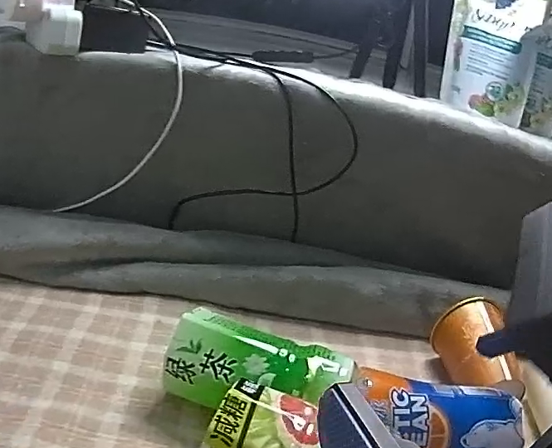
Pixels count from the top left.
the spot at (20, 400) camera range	28 centimeters
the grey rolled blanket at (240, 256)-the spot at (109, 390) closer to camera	The spot at (109, 390)
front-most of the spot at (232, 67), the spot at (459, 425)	The spot at (459, 425)
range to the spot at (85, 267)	41 centimeters
